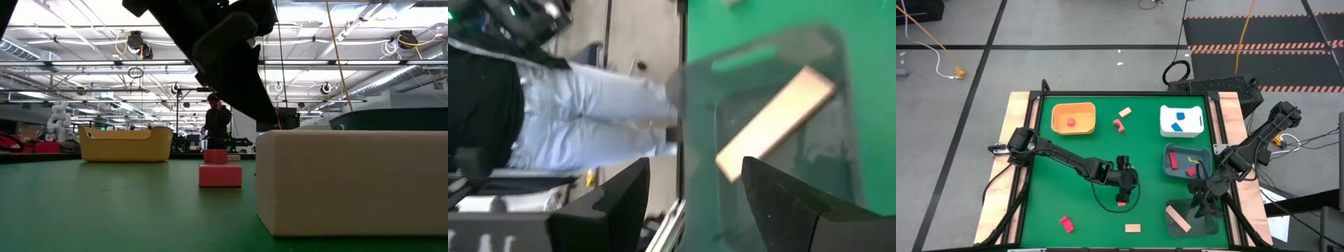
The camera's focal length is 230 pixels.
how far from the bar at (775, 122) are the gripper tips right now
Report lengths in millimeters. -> 132
